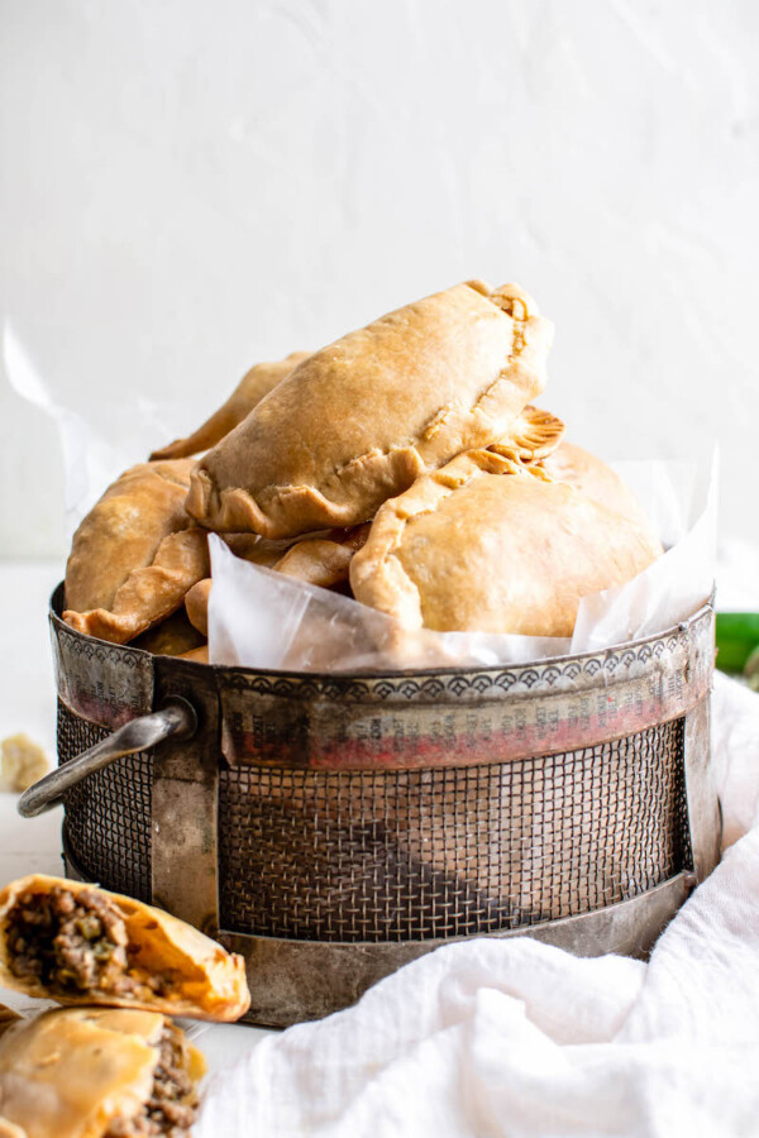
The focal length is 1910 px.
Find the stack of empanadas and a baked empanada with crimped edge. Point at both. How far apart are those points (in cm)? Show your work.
Stack of empanadas: pixel (372, 488), depth ≈ 71.0 cm
Baked empanada with crimped edge: pixel (377, 414), depth ≈ 71.2 cm
Difference across the image ≈ 2.8 cm
Depth difference = 71.2 - 71.0 = 0.2 cm
Straight-line distance = √(difference across the image² + depth difference²) = √(2.8² + 0.2²) = 2.8 cm
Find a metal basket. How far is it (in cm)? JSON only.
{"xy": [388, 804], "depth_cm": 68.1}
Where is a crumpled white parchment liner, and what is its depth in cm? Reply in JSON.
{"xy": [380, 642], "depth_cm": 66.5}
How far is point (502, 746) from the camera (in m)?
0.673
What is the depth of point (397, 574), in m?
0.676
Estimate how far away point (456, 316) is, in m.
0.743
